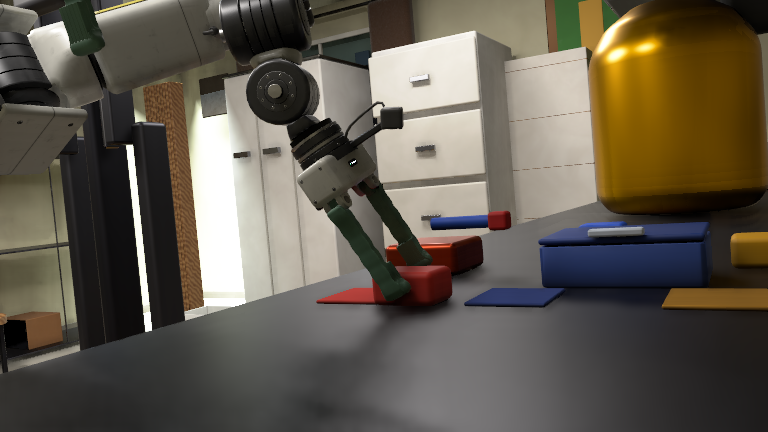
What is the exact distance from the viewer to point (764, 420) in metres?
0.321

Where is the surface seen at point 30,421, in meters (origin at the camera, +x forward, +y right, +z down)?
(0.423, -0.238, 0.139)

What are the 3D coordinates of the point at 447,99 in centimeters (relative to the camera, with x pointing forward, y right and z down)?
(468.1, 47.4, -87.0)

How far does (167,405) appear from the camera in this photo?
0.431 metres

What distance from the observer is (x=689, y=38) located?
1550mm

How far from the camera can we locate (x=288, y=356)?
1.762 feet

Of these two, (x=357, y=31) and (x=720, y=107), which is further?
(x=357, y=31)

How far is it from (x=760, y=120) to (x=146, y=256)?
2.474 meters

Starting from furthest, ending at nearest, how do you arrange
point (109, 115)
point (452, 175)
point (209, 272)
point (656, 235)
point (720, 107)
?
1. point (209, 272)
2. point (452, 175)
3. point (109, 115)
4. point (720, 107)
5. point (656, 235)

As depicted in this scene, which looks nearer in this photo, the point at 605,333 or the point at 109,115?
the point at 605,333

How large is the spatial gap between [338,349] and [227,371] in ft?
0.315

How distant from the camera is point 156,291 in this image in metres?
2.893

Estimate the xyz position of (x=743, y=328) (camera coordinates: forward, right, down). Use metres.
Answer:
(0.500, 0.287, 0.090)

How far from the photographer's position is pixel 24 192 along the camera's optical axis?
572.2cm

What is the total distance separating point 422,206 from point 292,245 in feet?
4.484

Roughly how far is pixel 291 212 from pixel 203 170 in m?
2.265

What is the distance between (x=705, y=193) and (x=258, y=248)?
4.655 m

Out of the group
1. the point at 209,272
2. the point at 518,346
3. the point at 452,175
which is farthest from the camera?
the point at 209,272

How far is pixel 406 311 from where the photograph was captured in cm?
68.9

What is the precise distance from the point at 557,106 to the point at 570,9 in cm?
82.2

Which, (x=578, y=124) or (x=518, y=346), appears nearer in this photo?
(x=518, y=346)

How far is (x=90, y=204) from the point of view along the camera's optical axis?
323.4cm

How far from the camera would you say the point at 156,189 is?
2.911 metres
